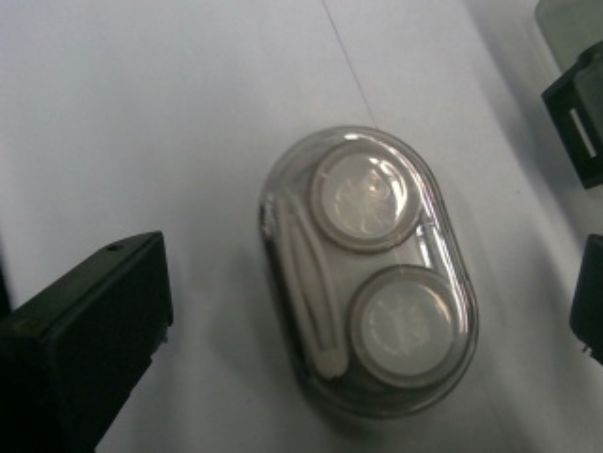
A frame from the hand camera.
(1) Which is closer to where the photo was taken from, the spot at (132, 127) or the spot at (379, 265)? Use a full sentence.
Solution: Of the spot at (132, 127) and the spot at (379, 265), the shallower in depth is the spot at (379, 265).
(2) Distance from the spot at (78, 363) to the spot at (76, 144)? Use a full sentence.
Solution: Between the spot at (76, 144) and the spot at (78, 363), the distance is 0.077 meters.
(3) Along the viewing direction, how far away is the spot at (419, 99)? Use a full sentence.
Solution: The depth of the spot at (419, 99) is 0.109 meters.
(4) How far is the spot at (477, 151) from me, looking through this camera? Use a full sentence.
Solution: Seen from the camera, the spot at (477, 151) lies at a depth of 0.106 meters.
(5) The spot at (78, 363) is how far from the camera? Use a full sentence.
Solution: From where the picture was taken, the spot at (78, 363) is about 0.063 meters away.
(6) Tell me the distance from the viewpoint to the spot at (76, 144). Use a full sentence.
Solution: The picture puts the spot at (76, 144) at a depth of 0.119 meters.
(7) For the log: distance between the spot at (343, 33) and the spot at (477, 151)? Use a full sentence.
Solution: The distance separating the spot at (343, 33) and the spot at (477, 151) is roughly 0.050 meters.
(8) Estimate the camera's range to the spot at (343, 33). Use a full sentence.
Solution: From the lens, the spot at (343, 33) is about 0.114 meters away.
